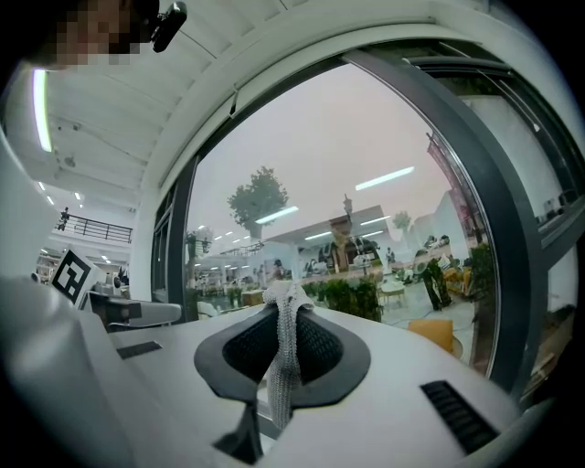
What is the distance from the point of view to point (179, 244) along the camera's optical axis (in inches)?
36.64

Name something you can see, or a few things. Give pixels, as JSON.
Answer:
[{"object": "cloth", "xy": [279, 364]}]

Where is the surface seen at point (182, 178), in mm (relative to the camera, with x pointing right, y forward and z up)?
(-1022, 1056, 523)

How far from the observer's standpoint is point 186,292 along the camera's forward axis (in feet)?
2.827

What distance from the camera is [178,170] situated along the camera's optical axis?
944mm

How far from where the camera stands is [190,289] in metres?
0.896

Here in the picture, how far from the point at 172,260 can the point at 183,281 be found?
175 mm

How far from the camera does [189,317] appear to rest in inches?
32.53

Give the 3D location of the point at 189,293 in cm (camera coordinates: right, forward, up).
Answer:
(-78.9, 88.8, -46.9)

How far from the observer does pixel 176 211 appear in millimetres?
964

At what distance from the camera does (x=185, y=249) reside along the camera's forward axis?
96.2 centimetres

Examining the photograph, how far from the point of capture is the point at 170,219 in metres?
0.911
